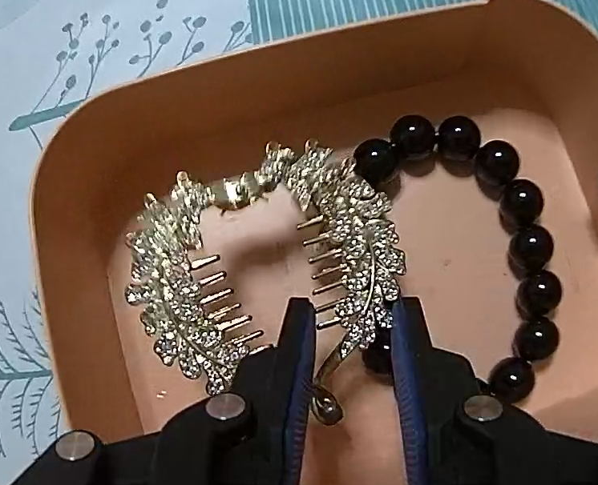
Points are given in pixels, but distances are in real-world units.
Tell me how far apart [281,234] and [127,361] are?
68 millimetres

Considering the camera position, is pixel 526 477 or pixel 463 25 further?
pixel 463 25

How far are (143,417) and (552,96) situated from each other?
0.180 metres

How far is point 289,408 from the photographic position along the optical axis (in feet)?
0.296

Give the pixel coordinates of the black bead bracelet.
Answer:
[526,245]

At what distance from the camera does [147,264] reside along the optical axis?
13.5 centimetres

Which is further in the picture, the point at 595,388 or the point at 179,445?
the point at 595,388

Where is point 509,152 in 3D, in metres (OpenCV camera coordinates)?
(0.069, -0.029, 0.151)

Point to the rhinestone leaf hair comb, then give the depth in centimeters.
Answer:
(197,289), 13.6 centimeters

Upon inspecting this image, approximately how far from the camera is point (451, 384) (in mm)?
92

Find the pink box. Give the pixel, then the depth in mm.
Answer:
[583, 102], 140 mm

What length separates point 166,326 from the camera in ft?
0.439

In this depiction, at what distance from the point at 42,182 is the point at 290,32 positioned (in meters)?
0.109

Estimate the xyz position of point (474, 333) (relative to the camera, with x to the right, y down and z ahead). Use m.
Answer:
(0.057, 0.031, 0.154)

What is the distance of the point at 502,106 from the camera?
166 mm

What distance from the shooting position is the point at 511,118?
0.166 metres

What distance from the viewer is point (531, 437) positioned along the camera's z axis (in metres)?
0.072

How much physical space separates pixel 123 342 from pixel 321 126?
100 millimetres

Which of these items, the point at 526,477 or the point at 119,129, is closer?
the point at 526,477

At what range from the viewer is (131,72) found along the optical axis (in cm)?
18.0
